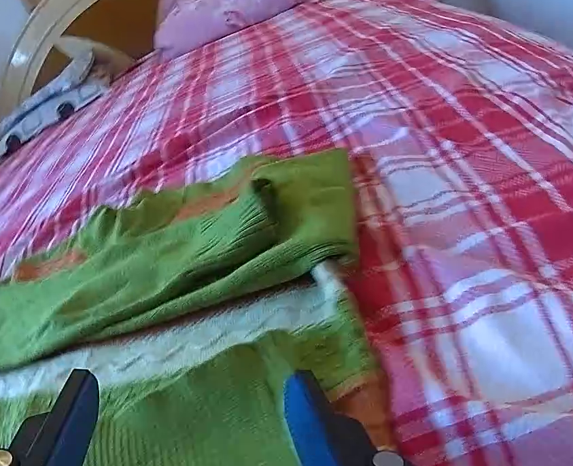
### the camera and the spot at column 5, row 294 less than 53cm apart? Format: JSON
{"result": true}

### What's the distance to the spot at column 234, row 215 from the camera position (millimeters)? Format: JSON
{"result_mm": 276}

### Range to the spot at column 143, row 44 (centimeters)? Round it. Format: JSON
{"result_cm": 159}

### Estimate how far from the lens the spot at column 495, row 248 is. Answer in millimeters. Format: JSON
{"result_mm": 201}

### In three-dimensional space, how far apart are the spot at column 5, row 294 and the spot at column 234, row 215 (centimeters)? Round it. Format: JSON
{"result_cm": 29}

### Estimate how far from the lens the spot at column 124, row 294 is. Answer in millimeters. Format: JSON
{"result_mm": 281}

